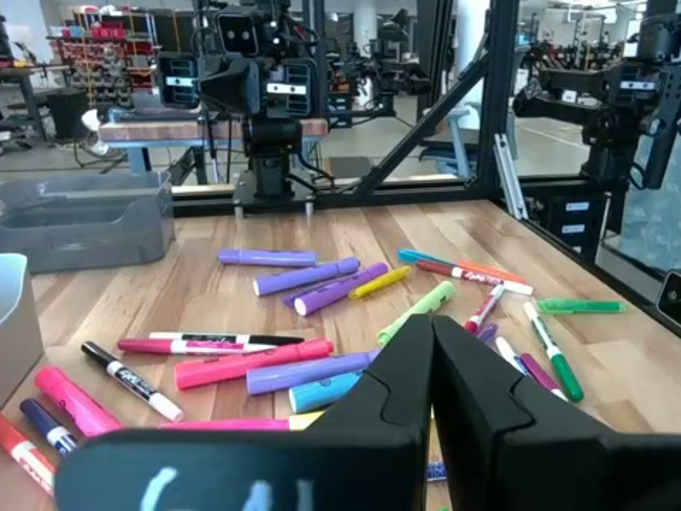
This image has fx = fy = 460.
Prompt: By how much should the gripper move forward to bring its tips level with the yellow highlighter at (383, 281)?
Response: ~36.4 centimetres

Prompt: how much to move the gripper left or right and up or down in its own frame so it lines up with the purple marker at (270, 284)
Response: Left: 14.1 centimetres, down: 13.2 centimetres

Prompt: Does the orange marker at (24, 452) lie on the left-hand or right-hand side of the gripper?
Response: Left

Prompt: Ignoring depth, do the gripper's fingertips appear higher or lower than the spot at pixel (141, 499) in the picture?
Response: Higher

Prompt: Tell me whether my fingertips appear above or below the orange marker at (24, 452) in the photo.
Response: Above

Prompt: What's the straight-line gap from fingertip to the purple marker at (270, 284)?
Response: ~39.5 centimetres

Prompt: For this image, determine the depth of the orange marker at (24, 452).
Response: ~28.1 centimetres

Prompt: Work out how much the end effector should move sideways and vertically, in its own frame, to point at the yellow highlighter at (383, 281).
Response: Left: 2.4 centimetres, down: 13.6 centimetres

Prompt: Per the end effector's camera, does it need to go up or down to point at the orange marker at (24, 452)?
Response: Down

